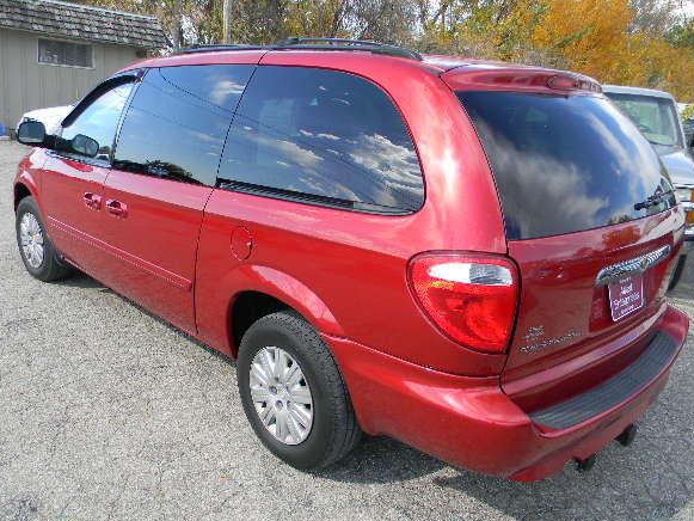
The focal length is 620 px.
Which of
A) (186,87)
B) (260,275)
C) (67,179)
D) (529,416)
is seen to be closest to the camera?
(529,416)

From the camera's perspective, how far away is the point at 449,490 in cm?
276

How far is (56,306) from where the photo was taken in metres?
4.54

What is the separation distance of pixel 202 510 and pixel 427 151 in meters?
1.69

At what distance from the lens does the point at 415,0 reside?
27483mm

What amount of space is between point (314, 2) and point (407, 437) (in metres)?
24.6

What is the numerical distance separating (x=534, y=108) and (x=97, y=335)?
3.12 meters

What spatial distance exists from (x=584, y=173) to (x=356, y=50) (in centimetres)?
111

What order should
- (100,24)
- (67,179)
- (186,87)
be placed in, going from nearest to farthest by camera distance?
(186,87)
(67,179)
(100,24)

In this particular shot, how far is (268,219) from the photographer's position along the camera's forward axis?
8.60ft

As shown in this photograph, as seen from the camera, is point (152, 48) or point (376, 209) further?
point (152, 48)

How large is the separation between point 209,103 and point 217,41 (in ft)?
71.7

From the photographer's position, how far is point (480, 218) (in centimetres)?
206

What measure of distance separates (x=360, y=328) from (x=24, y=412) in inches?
77.1

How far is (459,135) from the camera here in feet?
7.07

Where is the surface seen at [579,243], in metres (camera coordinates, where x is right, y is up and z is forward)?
(0.84, 0.06, 2.24)

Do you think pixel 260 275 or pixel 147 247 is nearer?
pixel 260 275

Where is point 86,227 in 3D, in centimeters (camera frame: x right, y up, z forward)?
(-172, 22, 404)

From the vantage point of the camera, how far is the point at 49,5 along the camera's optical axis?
1656cm

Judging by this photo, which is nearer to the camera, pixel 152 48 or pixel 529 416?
pixel 529 416

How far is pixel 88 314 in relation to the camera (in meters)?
4.41

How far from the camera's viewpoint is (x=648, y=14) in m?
35.9

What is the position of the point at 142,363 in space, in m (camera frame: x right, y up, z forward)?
(-1.24, -0.63, 3.73)
